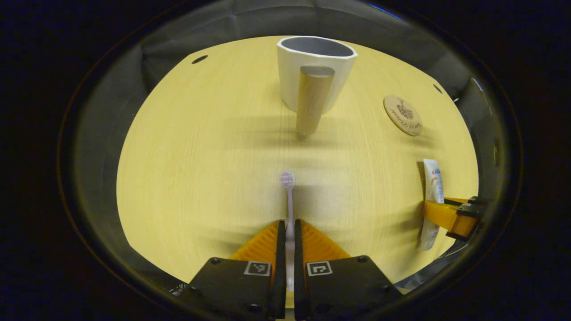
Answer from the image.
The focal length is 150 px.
1. Give the 3D distance separating the pale purple toothbrush located at (x=288, y=200) and the coaster located at (x=402, y=115). I need it in inches. No need to be exact. Tell me briefly.
Estimated: 9 inches.
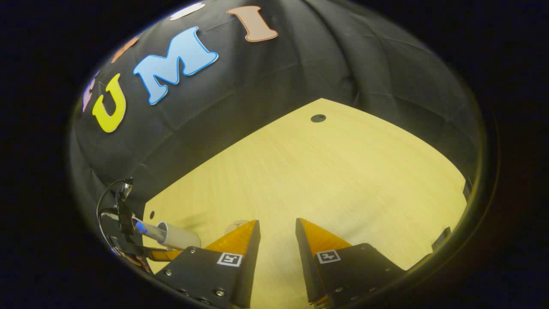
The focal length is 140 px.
2. Give the 3D distance separating the desk located at (x=343, y=180) and pixel (x=361, y=73). I need it in inches. No need to be exact. Tell me briefly.
Estimated: 22 inches.
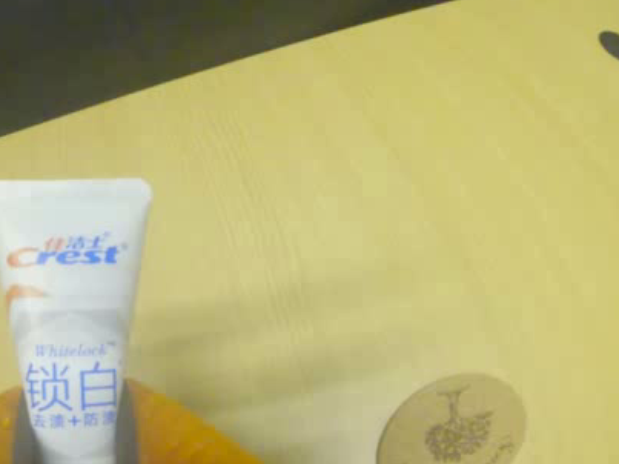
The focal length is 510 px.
3. Give the 3D distance separating the tube located at (x=68, y=314) and pixel (x=455, y=357). I need it in inches. No need to be exact. Tell me briefly.
Estimated: 10 inches.
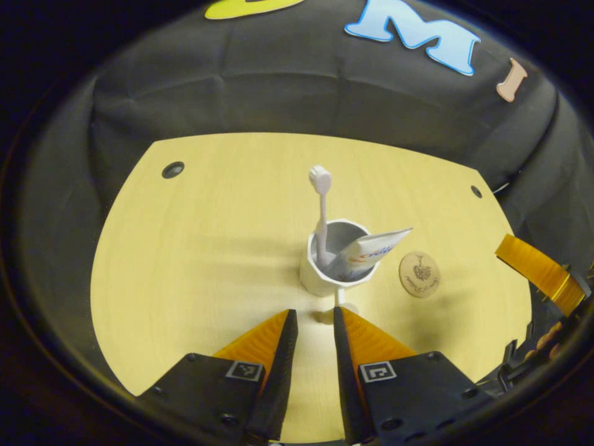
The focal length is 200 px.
4. Give the 3D distance separating the coaster located at (x=419, y=274) and pixel (x=365, y=132). I need it in inches. No need to be exact. Tell me briefly.
Estimated: 19 inches.
